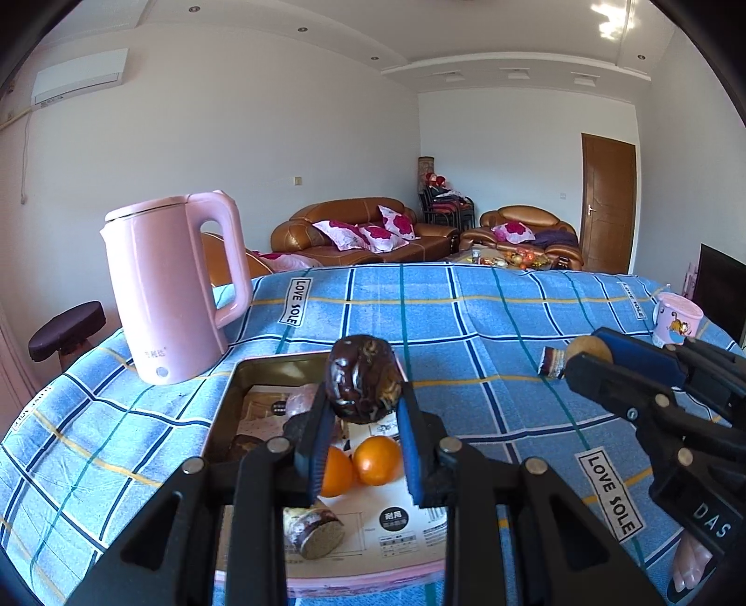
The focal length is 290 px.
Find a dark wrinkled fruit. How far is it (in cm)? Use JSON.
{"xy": [363, 377], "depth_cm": 10.3}
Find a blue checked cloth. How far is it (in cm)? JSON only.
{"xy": [452, 318], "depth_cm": 37.7}
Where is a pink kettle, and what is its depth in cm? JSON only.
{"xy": [172, 322], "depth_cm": 27.1}
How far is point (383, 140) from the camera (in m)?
3.288
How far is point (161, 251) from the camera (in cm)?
24.6
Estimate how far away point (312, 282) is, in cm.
43.3
